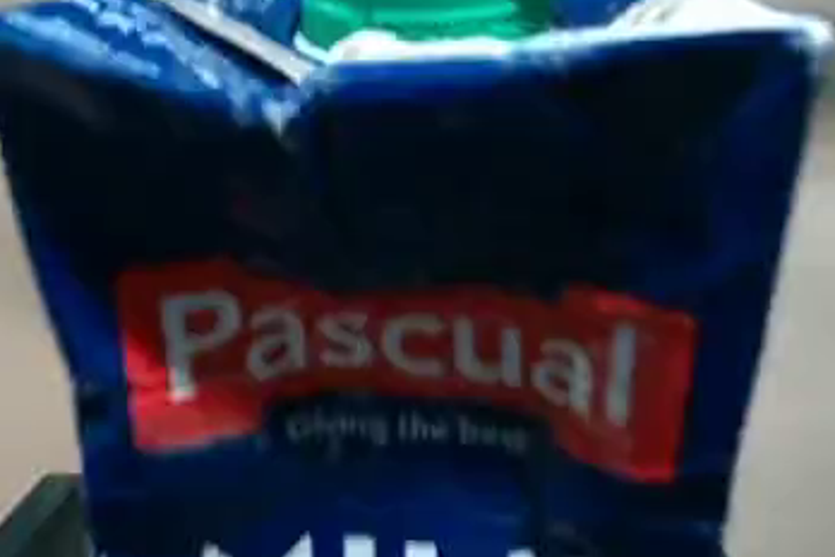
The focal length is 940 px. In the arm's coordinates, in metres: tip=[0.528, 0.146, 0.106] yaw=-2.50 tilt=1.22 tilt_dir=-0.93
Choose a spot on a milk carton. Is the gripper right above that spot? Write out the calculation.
Milk carton: at (418, 370)
Going straight down, the gripper lands at: (370, 490)
Error right in the picture ≈ 0.009 m
Error up in the picture ≈ -0.049 m (as if seen from straight overhead; perspective puts the point's pixel above the landing spot)
Picture right, in the arm's axes = (cos(yaw), sin(yaw)) = (cos(-2.50), sin(-2.50)) = (-0.801, -0.598)
Picture up, in the arm's axes = (-sin(yaw), cos(yaw)) = (0.598, -0.801)
Move = error right × picture right + error up × picture up = 0.009 × (-0.801, -0.598) + (-0.049) × (0.598, -0.801) = (-0.037, 0.034) m
New position = tip + move = (0.528, 0.146) + (-0.037, 0.034) = (0.491, 0.180) m
Length of the move = √((-0.037)² + 0.034²) = 0.050 m
Lined up (within 0.02 m)? 0.050 ≥ 0.02, so no
